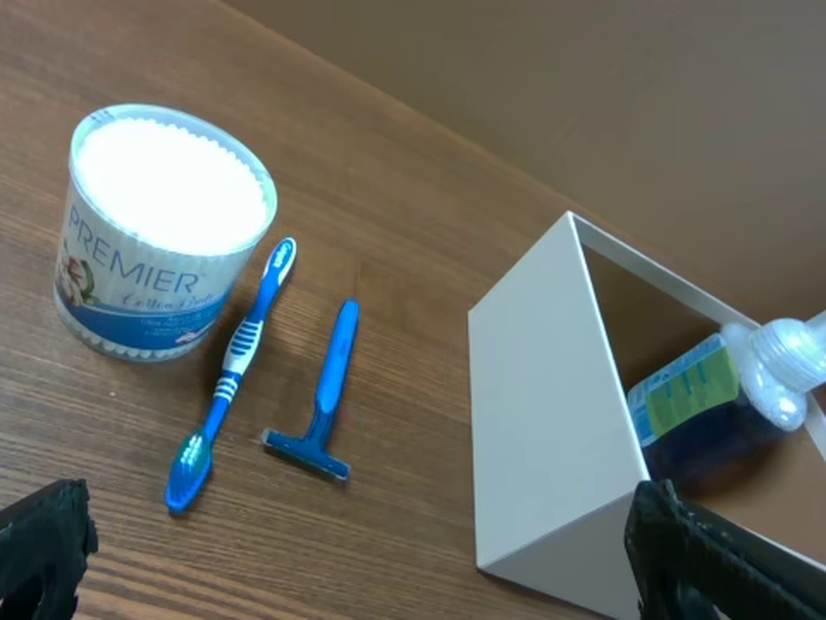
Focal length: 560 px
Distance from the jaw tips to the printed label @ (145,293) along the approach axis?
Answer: 12.7 centimetres
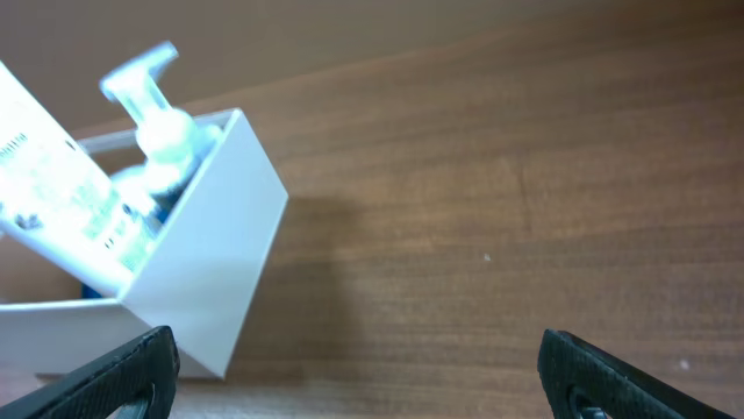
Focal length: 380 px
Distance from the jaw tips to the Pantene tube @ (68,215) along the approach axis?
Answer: 11.1 centimetres
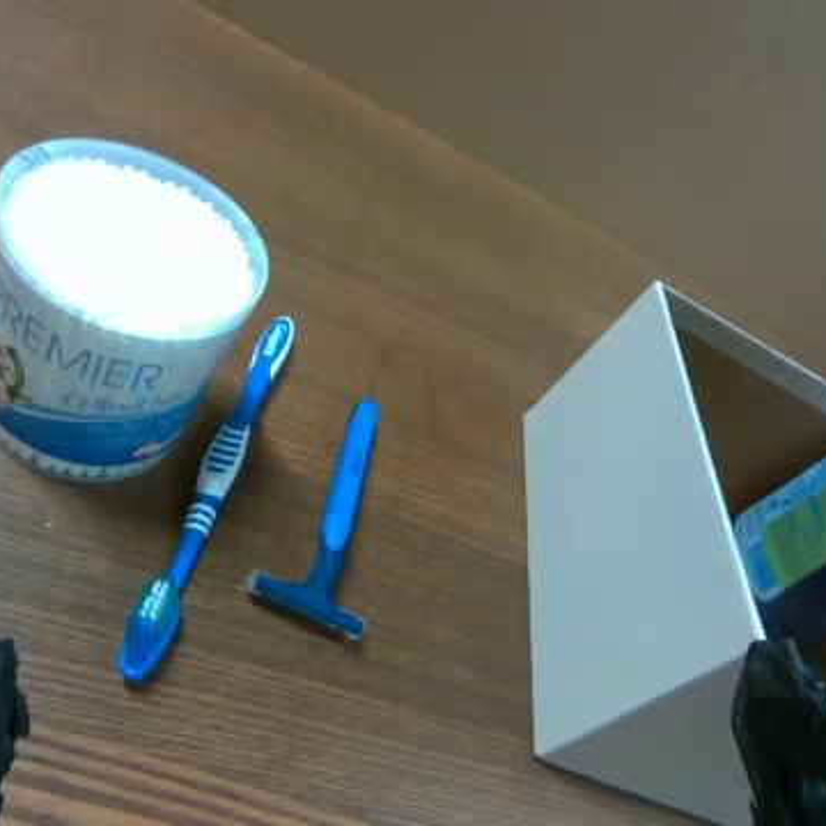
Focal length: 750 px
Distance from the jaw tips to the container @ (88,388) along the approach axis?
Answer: 12.6 centimetres
